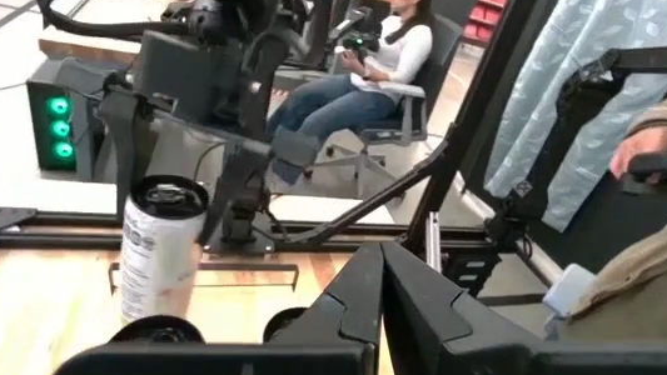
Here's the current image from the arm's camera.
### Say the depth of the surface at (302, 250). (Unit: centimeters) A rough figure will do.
Maybe 77cm.

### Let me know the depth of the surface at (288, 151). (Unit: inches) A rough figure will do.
The depth is 11in.

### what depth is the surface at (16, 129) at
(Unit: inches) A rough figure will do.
It's roughly 90in from the lens.

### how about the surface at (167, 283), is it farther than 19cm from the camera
Yes

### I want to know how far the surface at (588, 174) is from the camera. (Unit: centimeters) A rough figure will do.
The depth is 202cm.

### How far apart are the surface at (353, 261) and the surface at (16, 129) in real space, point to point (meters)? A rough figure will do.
About 2.82m.

